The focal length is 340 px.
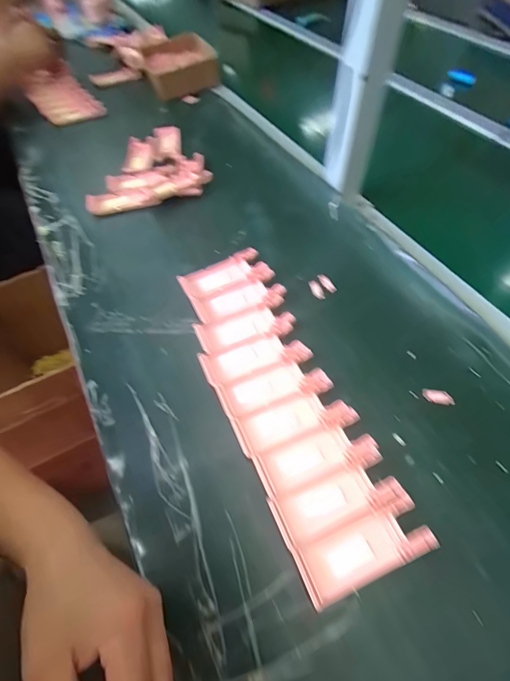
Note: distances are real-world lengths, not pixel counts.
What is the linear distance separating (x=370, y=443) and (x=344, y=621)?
13.1 cm

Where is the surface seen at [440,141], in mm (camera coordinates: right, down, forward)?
(288, -309, 523)

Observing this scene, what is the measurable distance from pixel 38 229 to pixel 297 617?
56.2cm

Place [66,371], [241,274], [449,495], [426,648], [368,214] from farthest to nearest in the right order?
[66,371] → [368,214] → [241,274] → [449,495] → [426,648]

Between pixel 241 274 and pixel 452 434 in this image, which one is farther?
pixel 241 274

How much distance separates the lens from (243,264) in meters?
0.433

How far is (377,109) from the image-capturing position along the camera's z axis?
412 millimetres

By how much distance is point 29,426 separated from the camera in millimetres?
631

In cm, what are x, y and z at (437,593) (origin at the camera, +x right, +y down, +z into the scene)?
(13.5, 18.7, 25.0)

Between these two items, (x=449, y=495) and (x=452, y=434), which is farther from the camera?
(x=452, y=434)

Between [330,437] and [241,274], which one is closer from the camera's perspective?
[330,437]

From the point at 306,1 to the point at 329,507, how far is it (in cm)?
150.4

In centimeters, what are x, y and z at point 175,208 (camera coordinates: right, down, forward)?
(-12.1, -20.0, 51.1)

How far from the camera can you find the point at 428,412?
0.327m

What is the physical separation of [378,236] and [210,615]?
1.417ft

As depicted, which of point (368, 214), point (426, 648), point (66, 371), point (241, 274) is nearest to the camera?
point (426, 648)

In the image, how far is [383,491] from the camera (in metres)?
0.281

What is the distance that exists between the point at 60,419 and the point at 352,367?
577 mm

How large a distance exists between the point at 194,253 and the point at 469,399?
359 millimetres

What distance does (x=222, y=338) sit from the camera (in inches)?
14.78

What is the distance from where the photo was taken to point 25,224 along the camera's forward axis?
3.248ft

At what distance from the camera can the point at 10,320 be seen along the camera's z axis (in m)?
0.777

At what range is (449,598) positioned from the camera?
0.814ft
